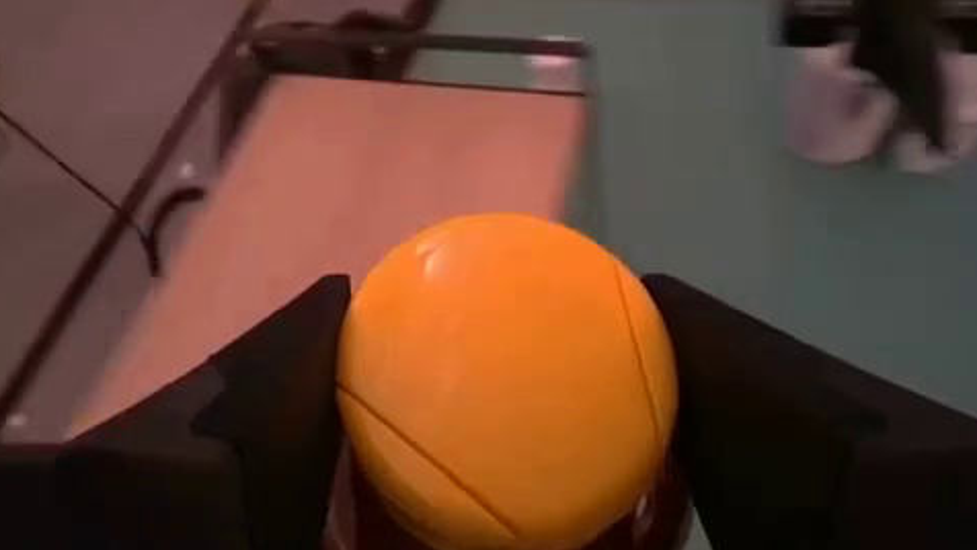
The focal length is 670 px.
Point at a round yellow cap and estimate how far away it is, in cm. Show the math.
Pixel: (505, 382)
Edge pixels: (339, 383), (676, 383)
Apparent span = 676 - 339 = 337 px
Real span ≈ 4.4 cm
Depth = focal length × real span / apparent span = 670 × 4.4 / 337 = 8.7 cm
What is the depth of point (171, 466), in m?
0.050
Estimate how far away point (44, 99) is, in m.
2.271
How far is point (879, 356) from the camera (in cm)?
38.3
